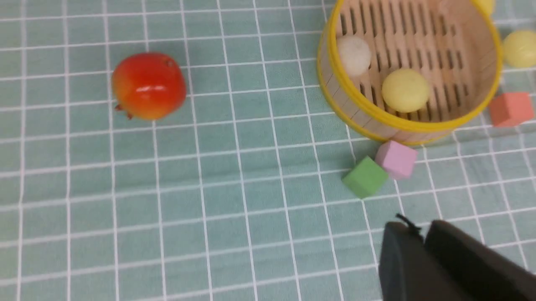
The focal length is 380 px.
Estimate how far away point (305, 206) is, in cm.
45.9
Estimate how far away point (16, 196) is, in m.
0.413
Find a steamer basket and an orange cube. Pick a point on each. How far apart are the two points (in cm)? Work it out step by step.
Steamer basket: pixel (432, 36), depth ≈ 51.9 cm
Orange cube: pixel (511, 107), depth ≈ 49.8 cm
Offset in the image plane ≈ 13.6 cm
Depth offset = 51.9 − 49.8 = 2.1 cm
Total distance = √(offset in the image plane² + depth offset²) = √(13.6² + 2.1²) = 13.8 cm
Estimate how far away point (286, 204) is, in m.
0.456
